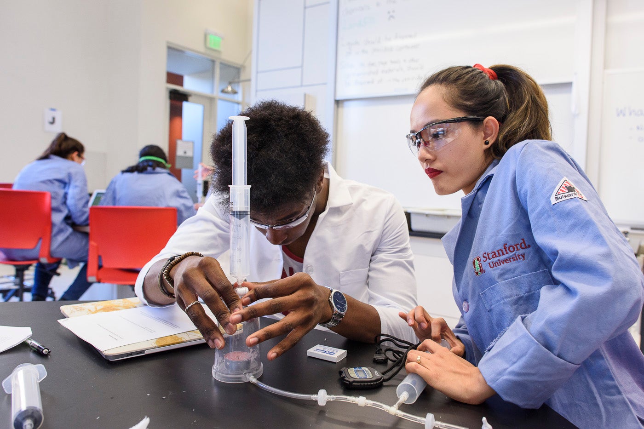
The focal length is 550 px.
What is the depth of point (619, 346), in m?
0.71
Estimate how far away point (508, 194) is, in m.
0.73
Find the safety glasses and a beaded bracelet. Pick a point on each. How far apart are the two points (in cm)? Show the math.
Safety glasses: at (437, 134), depth ~ 85.1 cm
Beaded bracelet: at (169, 268), depth ~ 83.2 cm
Difference in the image plane ~ 45.6 cm
Depth difference = 85.1 - 83.2 = 1.9 cm
Straight-line distance = sqrt(difference in the image plane**2 + depth difference**2) = sqrt(45.6**2 + 1.9**2) = 45.6 cm
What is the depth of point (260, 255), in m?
1.15
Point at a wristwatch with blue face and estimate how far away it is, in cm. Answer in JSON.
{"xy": [336, 308], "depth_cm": 78.4}
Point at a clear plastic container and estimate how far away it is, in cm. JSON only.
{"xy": [238, 356], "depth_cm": 66.5}
